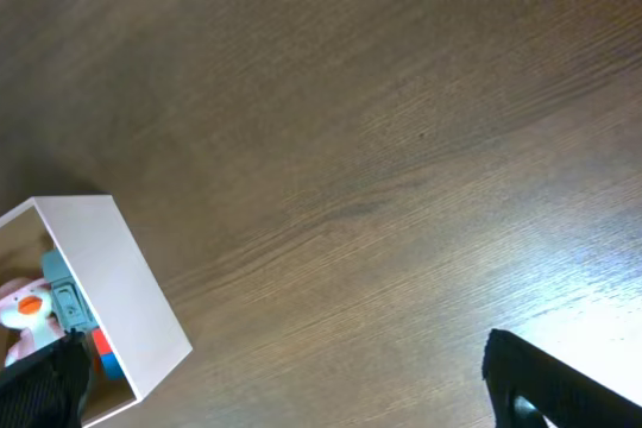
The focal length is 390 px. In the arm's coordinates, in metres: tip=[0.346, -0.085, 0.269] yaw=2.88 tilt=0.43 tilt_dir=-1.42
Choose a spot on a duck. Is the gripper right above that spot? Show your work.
Duck: pixel (18, 310)
Spot straight below the gripper: (331, 238)
Gap right in the picture ≈ -0.307 m
Gap up in the picture ≈ -0.077 m
Picture right, in the arm's axes = (cos(yaw), sin(yaw)) = (cos(2.88), sin(2.88)) = (-0.966, 0.259)
Picture up, in the arm's axes = (-sin(yaw), cos(yaw)) = (-0.259, -0.966)
Move = gap right * picture right + gap up * picture up = -0.307 * (-0.966, 0.259) + (-0.077) * (-0.259, -0.966) = (0.317, -0.005) m
Goal = tip + move = (0.346, -0.085) + (0.317, -0.005) = (0.663, -0.090) m
Distance to move = sqrt(0.317^2 + (-0.005)^2) = 0.317 m
Lined up (within 0.02 m)? 0.317 >= 0.02, so no
